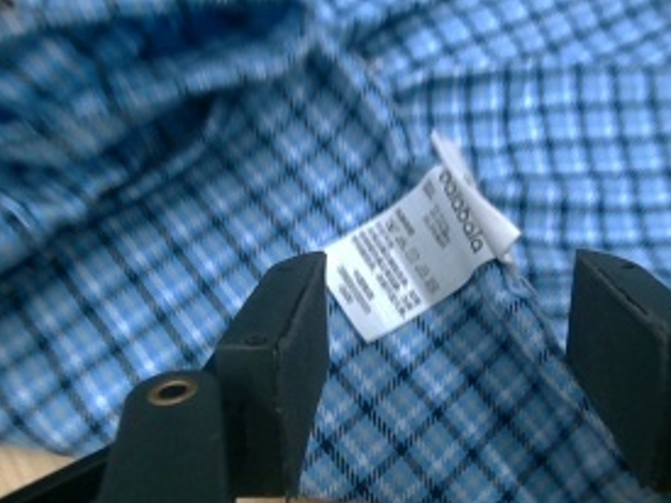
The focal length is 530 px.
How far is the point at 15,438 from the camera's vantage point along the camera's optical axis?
0.12m

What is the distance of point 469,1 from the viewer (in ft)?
0.55

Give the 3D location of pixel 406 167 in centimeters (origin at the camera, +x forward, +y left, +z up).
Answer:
(13.5, -1.9, 2.2)

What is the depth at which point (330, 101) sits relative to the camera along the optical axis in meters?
0.15

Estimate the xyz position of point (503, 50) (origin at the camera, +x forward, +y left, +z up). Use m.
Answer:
(0.160, -0.053, 0.063)

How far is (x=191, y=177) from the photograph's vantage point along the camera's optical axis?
14.7cm

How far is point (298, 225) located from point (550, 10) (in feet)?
0.36

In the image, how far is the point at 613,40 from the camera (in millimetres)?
163

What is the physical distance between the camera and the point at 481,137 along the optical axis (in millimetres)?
151

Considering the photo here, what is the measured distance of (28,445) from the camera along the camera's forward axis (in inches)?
4.56

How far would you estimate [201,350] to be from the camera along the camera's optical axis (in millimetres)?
114

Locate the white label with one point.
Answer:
[416,255]

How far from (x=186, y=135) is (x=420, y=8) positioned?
8.2 centimetres

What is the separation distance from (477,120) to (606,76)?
45mm

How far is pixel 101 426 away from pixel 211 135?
78 millimetres
